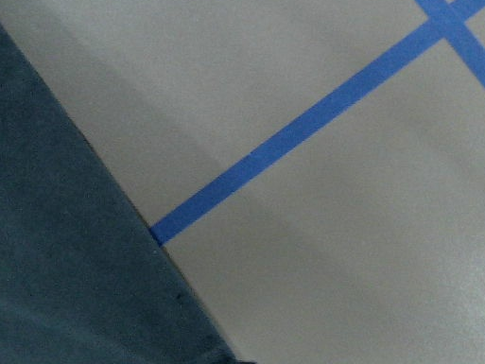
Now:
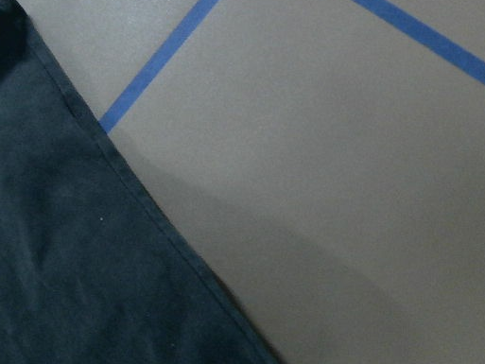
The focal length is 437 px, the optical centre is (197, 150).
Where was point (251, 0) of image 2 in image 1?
out of view
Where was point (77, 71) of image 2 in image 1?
out of view
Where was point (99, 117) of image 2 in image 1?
out of view
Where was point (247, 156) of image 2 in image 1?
out of view
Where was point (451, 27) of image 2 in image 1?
out of view
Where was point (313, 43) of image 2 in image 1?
out of view
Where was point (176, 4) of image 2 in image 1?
out of view
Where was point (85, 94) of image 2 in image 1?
out of view
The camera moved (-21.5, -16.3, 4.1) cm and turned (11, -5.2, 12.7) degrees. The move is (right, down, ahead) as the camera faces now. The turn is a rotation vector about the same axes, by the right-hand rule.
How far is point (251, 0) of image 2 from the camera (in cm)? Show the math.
Match in image 1: out of view, so can't triangulate
Estimated depth ≈ 25.0 cm
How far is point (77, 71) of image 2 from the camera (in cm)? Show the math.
Match in image 1: out of view, so can't triangulate
Estimated depth ≈ 26.9 cm
